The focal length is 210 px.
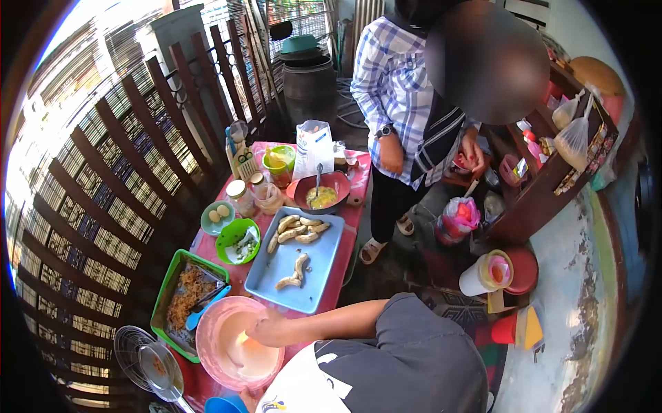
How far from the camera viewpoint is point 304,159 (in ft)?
2.383

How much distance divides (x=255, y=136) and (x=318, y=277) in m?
1.464

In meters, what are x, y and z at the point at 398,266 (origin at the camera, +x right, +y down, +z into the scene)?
(0.456, 0.379, 1.302)

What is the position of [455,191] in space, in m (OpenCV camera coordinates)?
(1.065, -0.144, 1.547)

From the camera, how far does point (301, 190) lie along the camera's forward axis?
72.4 cm

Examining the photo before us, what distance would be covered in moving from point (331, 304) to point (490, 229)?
1.134 m

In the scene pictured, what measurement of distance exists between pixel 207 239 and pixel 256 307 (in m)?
0.392

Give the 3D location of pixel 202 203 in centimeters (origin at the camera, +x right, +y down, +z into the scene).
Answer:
(-85.8, -3.8, 125.6)

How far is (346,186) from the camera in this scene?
26.47 inches

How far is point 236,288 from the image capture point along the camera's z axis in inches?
24.68

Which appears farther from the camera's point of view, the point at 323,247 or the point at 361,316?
the point at 323,247

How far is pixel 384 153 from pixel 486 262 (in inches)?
36.47

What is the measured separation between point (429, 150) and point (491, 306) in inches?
48.85

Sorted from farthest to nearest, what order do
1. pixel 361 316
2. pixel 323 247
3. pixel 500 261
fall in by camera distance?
pixel 500 261, pixel 323 247, pixel 361 316

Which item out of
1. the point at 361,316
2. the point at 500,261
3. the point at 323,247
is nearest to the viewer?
the point at 361,316

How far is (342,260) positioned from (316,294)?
127 mm

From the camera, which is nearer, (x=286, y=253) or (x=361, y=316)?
(x=361, y=316)

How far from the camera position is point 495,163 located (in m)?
1.230

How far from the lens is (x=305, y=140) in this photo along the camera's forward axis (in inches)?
25.71

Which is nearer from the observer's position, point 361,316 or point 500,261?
point 361,316

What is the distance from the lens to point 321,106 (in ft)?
6.363

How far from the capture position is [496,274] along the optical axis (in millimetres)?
899

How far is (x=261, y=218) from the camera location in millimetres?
768
